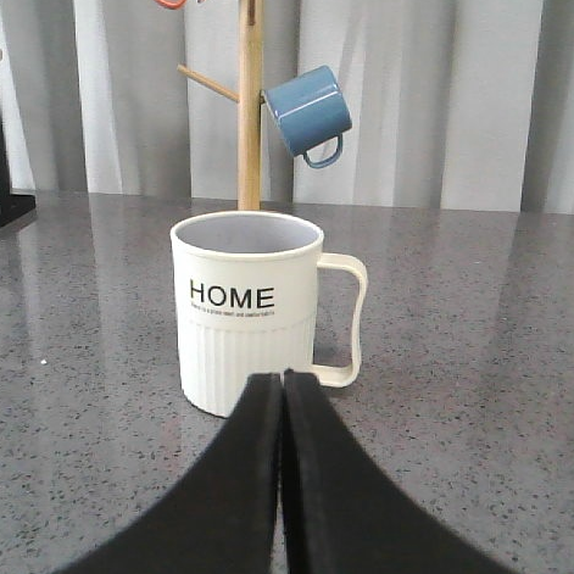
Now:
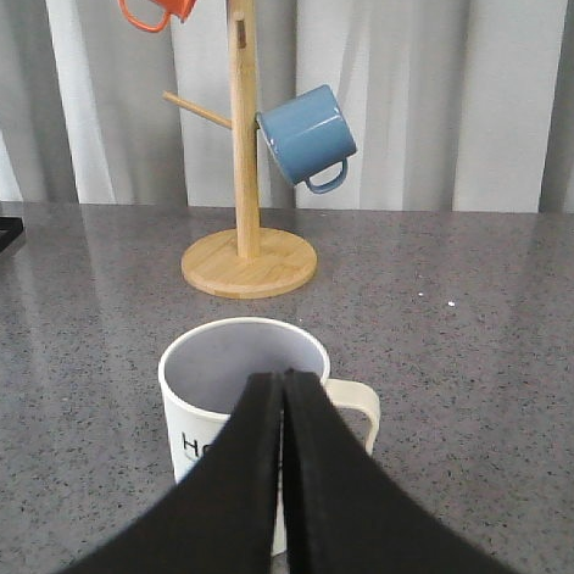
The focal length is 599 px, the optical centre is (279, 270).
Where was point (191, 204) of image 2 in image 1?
[195, 196]
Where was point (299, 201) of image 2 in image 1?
[296, 193]
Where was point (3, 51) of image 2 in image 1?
[29, 47]
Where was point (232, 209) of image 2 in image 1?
[232, 194]
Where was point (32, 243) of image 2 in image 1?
[42, 216]
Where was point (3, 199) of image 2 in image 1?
[16, 186]
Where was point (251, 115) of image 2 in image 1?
[256, 90]
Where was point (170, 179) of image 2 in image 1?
[175, 173]
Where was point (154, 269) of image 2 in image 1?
[158, 237]
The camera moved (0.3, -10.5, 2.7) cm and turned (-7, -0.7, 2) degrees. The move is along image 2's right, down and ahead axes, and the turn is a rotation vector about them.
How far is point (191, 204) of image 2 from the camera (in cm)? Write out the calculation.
Same point in image 1: (195, 196)
Lens distortion: small
Without the rotation = (195, 196) rotated by (7, 0.7, -2) degrees = (197, 123)
Shift in y = 123 - 204 = -81 px
Pixels from centre = 123 - 270 = -147 px
Depth = (focal length × move down - pixels from centre × move ahead) / shift = (599 × (-10.5) - (-147) × 2.7) / (-81) = (-6289.5 - (-396.9)) / (-81) = -5892.6 / (-81) = 72.7 cm
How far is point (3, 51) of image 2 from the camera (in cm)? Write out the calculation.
Same point in image 1: (29, 47)
Lens distortion: small
Without the rotation = (29, 47) rotated by (7, 0.7, -2) degrees = (15, -30)
Shift in y = -30 - 51 = -81 px
Pixels from centre = -30 - 270 = -300 px
Depth = (focal length × move down - pixels from centre × move ahead) / shift = (599 × (-10.5) - (-300) × 2.7) / (-81) = (-6289.5 - (-810)) / (-81) = -5479.5 / (-81) = 67.6 cm
